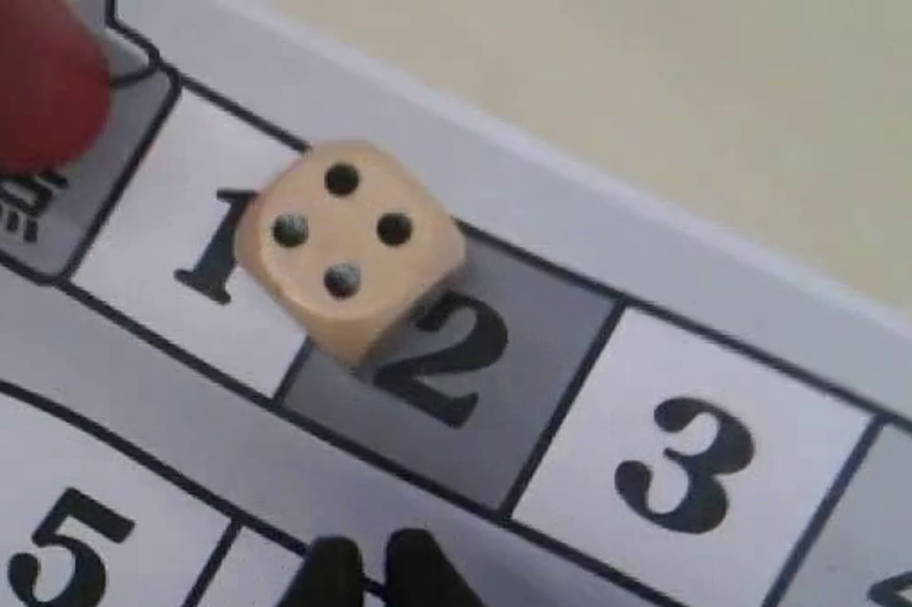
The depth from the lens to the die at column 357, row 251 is 13.6 centimetres.
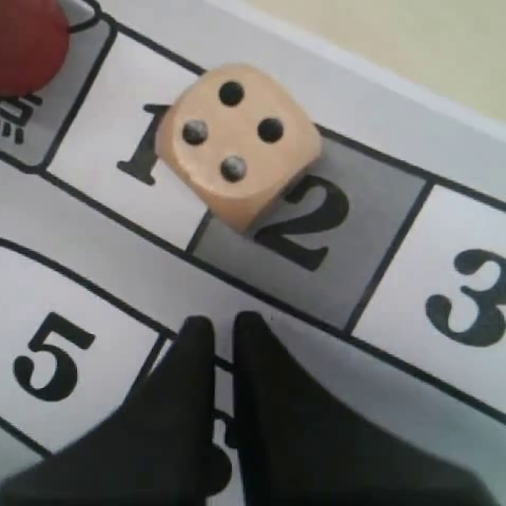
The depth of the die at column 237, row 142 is 11.2 centimetres.
